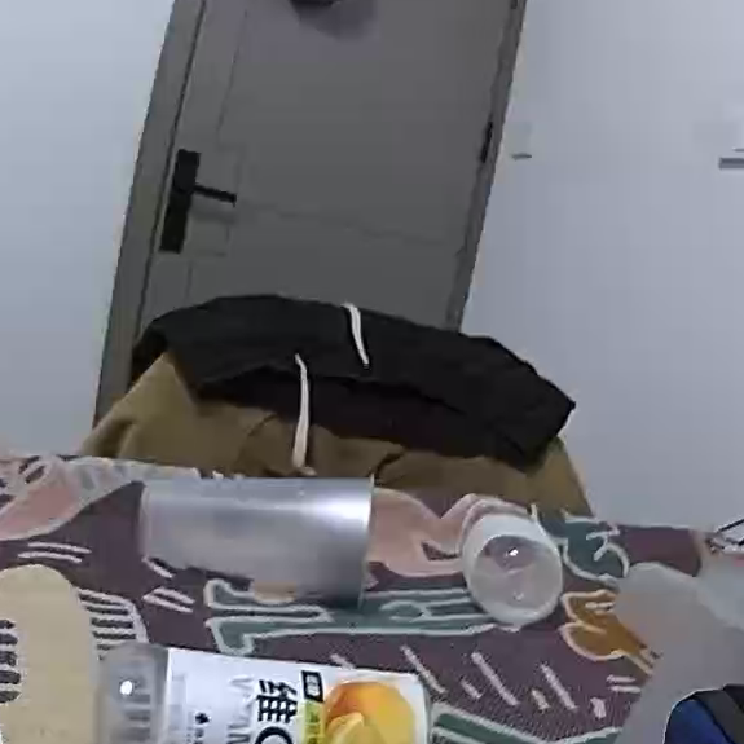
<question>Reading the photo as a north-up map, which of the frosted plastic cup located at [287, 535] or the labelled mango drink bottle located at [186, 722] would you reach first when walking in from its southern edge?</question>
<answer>The labelled mango drink bottle.</answer>
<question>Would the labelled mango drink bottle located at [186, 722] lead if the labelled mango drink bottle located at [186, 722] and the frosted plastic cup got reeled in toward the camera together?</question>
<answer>Yes.</answer>
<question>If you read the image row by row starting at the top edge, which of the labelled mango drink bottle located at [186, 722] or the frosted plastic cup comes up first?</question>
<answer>The frosted plastic cup.</answer>
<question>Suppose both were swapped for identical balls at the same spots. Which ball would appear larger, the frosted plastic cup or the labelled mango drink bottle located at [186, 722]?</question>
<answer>The labelled mango drink bottle.</answer>
